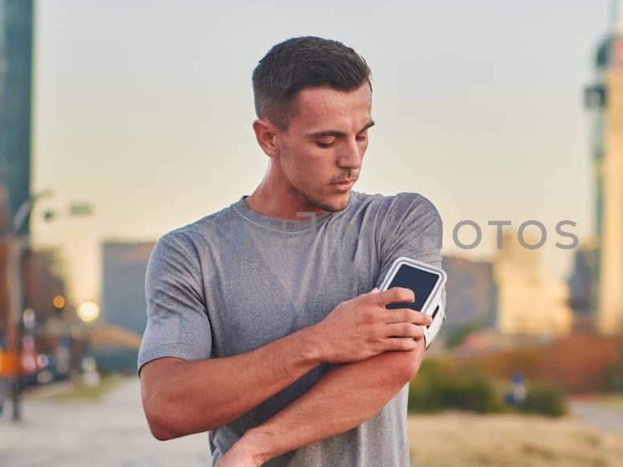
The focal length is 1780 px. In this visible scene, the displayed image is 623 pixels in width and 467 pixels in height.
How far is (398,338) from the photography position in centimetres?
337

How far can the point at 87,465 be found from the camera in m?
32.2

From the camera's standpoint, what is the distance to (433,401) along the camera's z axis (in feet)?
178

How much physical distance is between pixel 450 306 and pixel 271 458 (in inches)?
41.3

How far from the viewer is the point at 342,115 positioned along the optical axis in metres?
3.51

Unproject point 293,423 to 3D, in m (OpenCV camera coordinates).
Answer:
(-0.03, 0.36, 3.41)

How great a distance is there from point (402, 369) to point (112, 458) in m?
31.9

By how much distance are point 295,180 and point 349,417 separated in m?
0.50

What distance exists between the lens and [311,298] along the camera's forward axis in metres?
3.59

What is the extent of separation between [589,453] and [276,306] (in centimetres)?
3458

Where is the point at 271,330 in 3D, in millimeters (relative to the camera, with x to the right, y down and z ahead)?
(-81, 196, 3595)

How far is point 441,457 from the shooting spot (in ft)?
121

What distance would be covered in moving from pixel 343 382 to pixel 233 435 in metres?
0.32

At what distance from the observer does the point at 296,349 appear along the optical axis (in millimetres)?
3411

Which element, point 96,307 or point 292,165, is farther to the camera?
point 96,307

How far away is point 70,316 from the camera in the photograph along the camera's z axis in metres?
9.72

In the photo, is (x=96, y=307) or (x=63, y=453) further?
(x=63, y=453)

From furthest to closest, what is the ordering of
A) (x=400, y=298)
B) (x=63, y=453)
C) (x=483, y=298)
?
(x=63, y=453)
(x=483, y=298)
(x=400, y=298)

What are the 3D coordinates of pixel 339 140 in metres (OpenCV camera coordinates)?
(0.06, -0.18, 3.53)

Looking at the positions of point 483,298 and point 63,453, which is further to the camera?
point 63,453

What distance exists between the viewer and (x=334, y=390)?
340 cm

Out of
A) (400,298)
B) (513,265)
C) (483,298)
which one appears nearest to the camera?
(400,298)

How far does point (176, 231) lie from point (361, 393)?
0.59 metres
